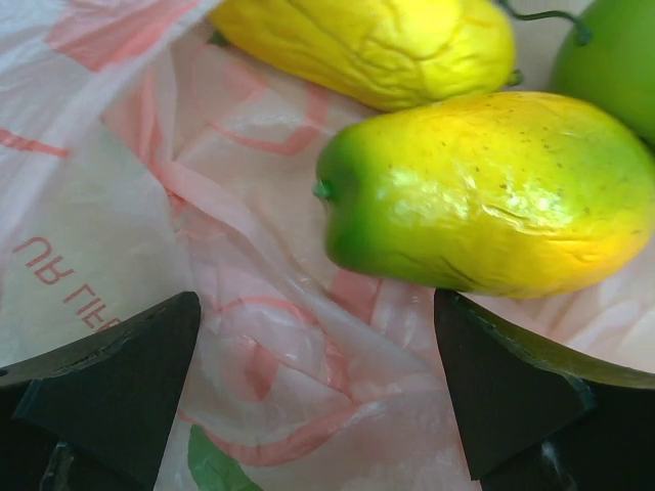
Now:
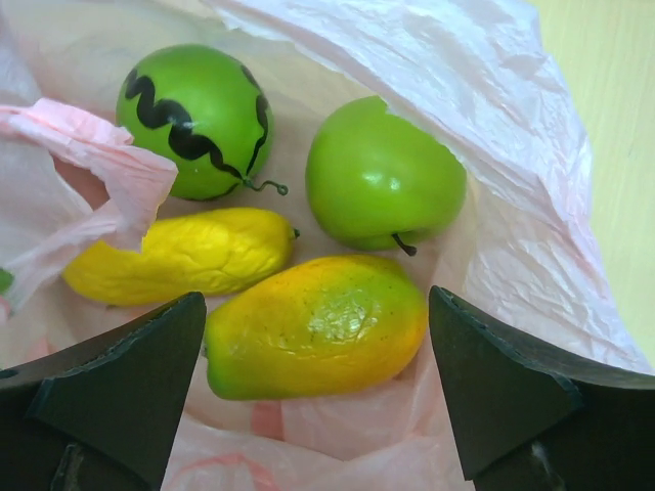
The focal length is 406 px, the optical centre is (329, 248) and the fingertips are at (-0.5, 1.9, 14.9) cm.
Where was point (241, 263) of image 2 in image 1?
[447, 71]
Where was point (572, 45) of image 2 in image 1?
out of view
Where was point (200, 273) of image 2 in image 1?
[388, 50]
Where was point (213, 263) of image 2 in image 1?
[415, 47]
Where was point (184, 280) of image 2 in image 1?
[359, 48]
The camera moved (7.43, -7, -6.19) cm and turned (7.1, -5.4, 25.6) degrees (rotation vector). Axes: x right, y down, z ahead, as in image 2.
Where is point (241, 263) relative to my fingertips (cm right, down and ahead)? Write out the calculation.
Same point in image 1: (447, 71)
Lens distortion: small
With the camera's turn undone = (447, 71) rotated by (-7.1, 5.4, -25.6) degrees = (405, 83)
Parallax in y = 83 - 263 = -180 px
Pixels from centre = 83 - 248 = -165 px
Depth = (focal length * move down - pixels from centre * move ahead) / parallax = (406 * (-7) - (-165) * (-6.19)) / (-180) = (-2842 - 1021.35) / (-180) = -3863.35 / (-180) = 21.5 cm
Right of the camera = (x - centre x) * depth / focal length = (241 - 329) * 21.5 / 406 = -4.7 cm
Down from the camera = (y - centre y) * depth / focal length = (263 - 248) * 21.5 / 406 = 0.8 cm
Offset = (right, down, depth) - fingertips = (-4.7, 0.8, 21.5) - (-0.5, 1.9, 14.9) = (-4.2, -1.1, 6.6) cm
Between the fingers? no
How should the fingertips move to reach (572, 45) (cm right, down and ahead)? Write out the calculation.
Same point in image 1: out of view, so can't triangulate
Estimated depth ~ 27.0 cm
Right of the camera ~ 16.4 cm
Down from the camera ~ -13.7 cm
Offset = (right, down, depth) - fingertips = (16.4, -13.7, 27.0) - (-0.5, 1.9, 14.9) = (16.9, -15.6, 12.1) cm
Between the fingers? no
